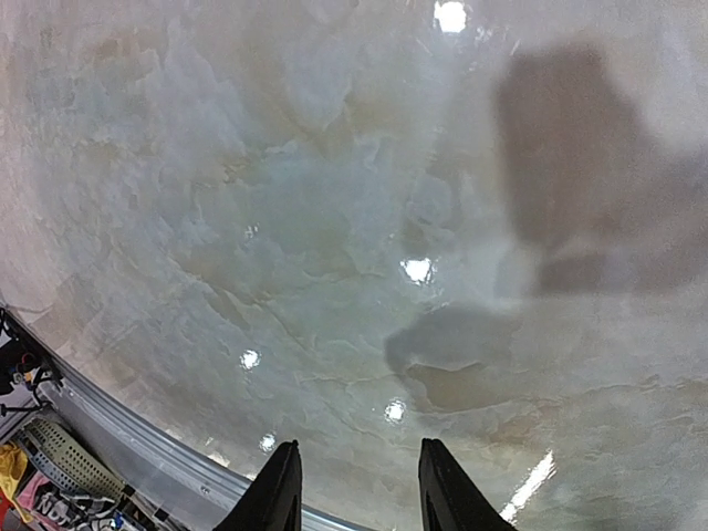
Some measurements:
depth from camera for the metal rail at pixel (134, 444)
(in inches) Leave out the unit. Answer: 15.6
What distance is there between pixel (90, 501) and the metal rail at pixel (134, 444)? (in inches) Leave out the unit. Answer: 21.1
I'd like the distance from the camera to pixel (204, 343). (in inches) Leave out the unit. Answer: 7.8
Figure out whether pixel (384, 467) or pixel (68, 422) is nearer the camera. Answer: pixel (384, 467)
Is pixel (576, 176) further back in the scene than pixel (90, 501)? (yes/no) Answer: No.
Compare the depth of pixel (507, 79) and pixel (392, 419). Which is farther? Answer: pixel (392, 419)
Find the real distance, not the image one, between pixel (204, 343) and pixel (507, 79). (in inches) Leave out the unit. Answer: 7.6
